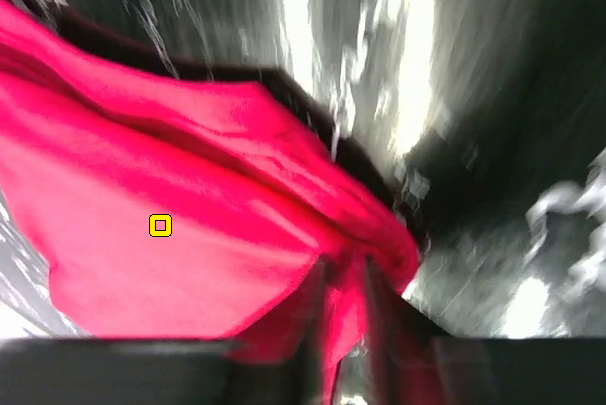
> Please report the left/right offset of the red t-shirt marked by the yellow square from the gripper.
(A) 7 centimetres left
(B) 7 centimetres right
(A) 7 centimetres left
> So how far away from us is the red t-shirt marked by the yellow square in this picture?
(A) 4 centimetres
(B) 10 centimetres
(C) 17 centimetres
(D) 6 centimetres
(C) 17 centimetres
